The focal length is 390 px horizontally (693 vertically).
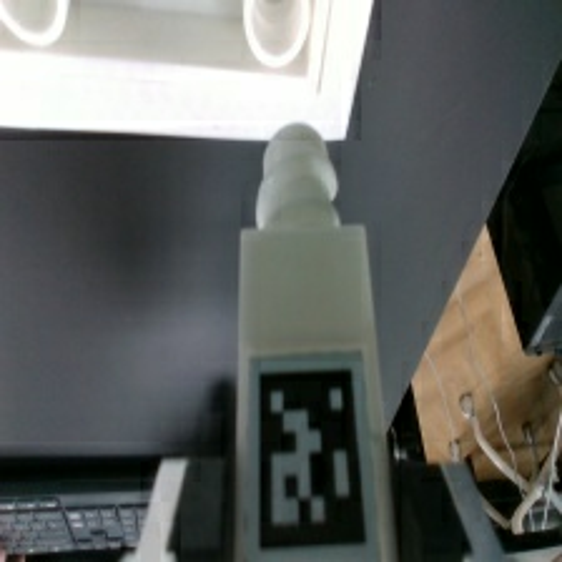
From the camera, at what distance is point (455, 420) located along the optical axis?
93.60 inches

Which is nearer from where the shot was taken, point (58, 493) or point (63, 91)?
point (63, 91)

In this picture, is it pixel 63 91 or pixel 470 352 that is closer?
pixel 63 91

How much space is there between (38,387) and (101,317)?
0.10 meters

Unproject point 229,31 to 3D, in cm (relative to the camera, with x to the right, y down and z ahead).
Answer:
(-3.0, -7.5, 21.6)

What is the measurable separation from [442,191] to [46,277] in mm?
315

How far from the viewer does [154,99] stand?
8.35 inches

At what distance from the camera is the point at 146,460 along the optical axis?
48.3 centimetres

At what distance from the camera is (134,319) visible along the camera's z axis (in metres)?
0.35

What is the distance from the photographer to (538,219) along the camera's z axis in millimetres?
1088

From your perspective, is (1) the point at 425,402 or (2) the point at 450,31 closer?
(2) the point at 450,31

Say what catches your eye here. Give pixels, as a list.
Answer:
- held leg (307, 352)

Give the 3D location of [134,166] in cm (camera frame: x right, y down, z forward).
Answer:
(-10.3, -4.2, 27.1)

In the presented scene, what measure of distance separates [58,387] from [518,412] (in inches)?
104.09

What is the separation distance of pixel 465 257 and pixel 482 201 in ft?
0.14

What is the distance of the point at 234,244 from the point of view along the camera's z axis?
1.044 feet

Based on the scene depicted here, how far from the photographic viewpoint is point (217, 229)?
307 millimetres

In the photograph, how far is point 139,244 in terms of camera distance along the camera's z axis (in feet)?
1.01
